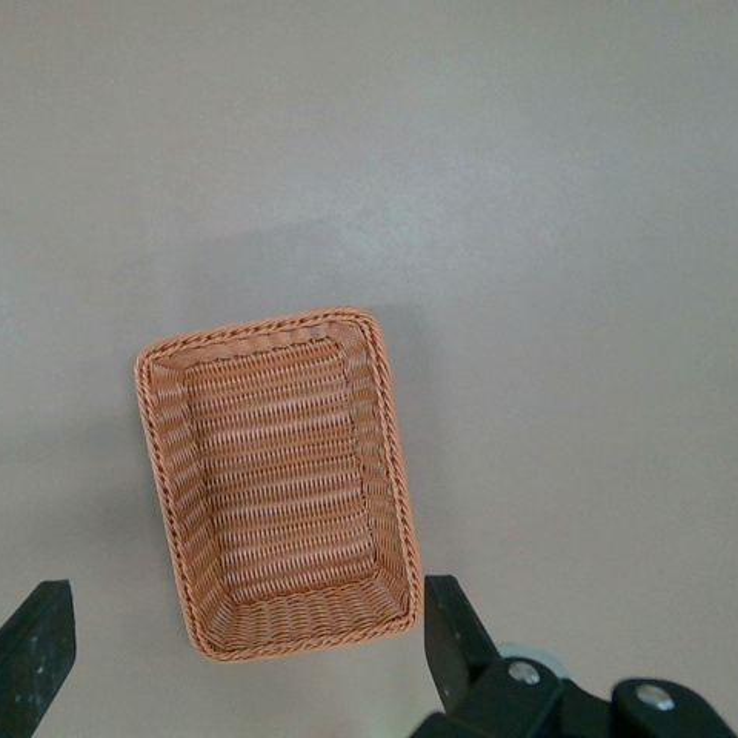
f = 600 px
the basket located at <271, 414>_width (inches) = 9
